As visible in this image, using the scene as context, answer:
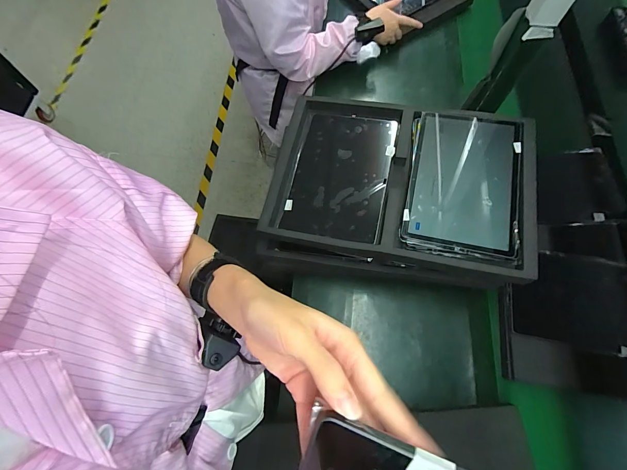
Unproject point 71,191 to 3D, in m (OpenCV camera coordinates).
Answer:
(-0.154, -0.028, 0.201)

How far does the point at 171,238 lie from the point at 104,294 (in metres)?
0.11

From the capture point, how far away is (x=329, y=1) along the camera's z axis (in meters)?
0.99

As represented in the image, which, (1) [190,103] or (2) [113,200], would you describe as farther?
(1) [190,103]

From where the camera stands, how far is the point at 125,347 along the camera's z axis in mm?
219

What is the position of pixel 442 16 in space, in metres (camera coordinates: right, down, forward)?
(0.376, -0.640, 0.924)

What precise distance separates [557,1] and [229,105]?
66.48 inches

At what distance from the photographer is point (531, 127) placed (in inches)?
21.92

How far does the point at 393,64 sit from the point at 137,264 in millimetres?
937

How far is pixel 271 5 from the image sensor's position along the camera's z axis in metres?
0.69

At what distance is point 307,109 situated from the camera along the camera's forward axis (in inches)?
24.78

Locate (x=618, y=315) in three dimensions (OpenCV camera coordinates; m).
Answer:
(0.571, 0.150, 0.592)

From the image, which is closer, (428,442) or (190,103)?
(428,442)

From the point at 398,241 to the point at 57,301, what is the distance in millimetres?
427

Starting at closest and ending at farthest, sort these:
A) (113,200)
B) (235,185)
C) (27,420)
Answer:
(27,420) < (113,200) < (235,185)

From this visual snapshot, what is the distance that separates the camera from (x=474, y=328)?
0.60m

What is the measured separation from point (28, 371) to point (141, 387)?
84 mm

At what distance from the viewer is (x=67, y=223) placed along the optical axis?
0.20 m

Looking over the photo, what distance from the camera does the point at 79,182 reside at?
0.668ft

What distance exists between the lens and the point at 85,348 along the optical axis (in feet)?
0.64

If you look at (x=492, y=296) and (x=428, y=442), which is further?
(x=492, y=296)

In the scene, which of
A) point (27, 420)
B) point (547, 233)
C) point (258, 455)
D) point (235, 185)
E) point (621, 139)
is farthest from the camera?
point (235, 185)

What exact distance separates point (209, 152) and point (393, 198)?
4.929 ft
